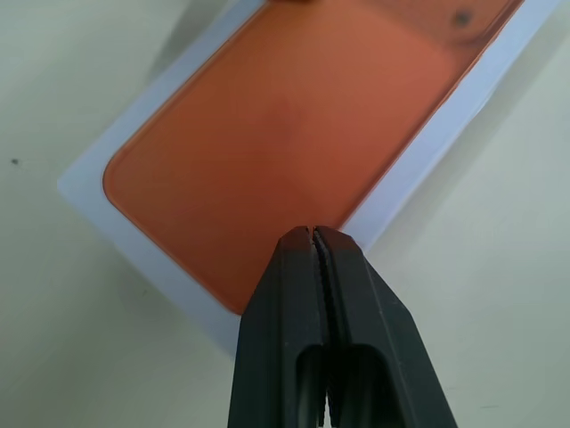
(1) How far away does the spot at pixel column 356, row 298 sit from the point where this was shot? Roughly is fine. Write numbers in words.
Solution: Six centimetres
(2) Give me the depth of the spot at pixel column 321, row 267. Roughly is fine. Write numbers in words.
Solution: Seven centimetres
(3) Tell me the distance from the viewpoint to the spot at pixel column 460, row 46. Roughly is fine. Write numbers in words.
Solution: Eleven centimetres
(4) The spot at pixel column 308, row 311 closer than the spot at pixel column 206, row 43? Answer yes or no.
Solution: Yes
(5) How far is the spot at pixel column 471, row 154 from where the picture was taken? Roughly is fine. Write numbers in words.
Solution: Thirteen centimetres
